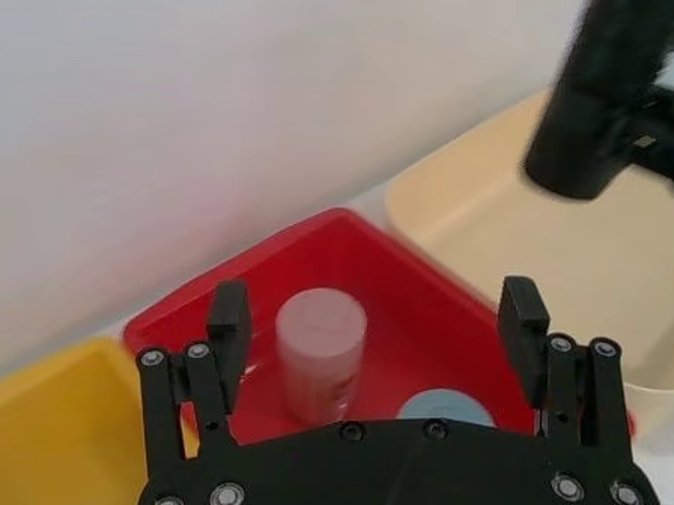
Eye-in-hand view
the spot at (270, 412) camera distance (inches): 15.3
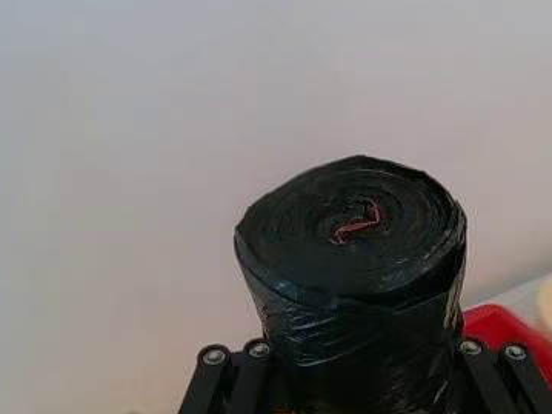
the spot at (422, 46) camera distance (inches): 16.3
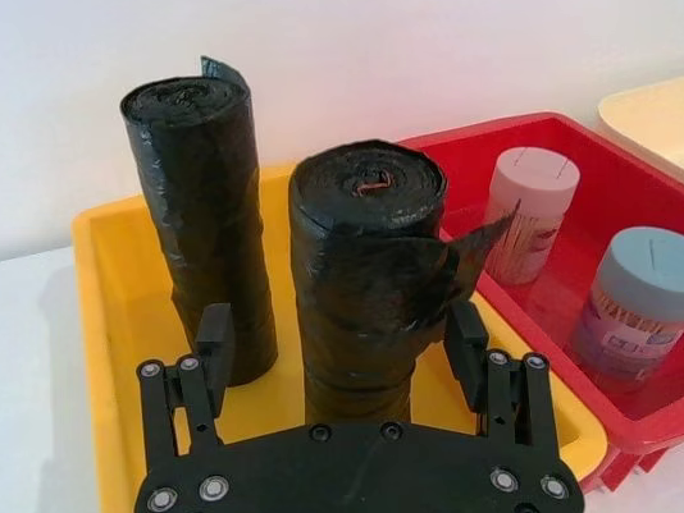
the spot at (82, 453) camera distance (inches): 10.1
